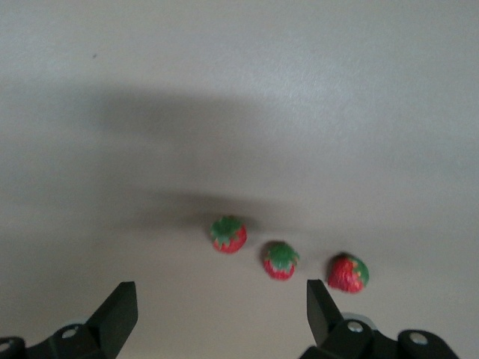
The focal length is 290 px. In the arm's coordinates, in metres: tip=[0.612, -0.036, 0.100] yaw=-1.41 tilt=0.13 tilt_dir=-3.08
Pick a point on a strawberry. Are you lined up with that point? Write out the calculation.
Strawberry: pixel (228, 231)
Where the gripper would land: (229, 225)
Offset right in the picture ≈ -0.001 m
Offset up in the picture ≈ -0.004 m
Picture right, in the arm's axes = (cos(yaw), sin(yaw)) = (cos(-1.41), sin(-1.41)) = (0.160, -0.987)
Picture up, in the arm's axes = (-sin(yaw), cos(yaw)) = (0.987, 0.160)
Move = offset right × picture right + offset up × picture up = -0.001 × (0.160, -0.987) + (-0.004) × (0.987, 0.160) = (-0.004, 0.000) m
Target = tip + move = (0.612, -0.036) + (-0.004, 0.000) = (0.608, -0.036) m
Distance to move = √((-0.004)² + 0.000²) = 0.004 m
Lined up (within 0.02 m)? 0.004 < 0.02, so yes
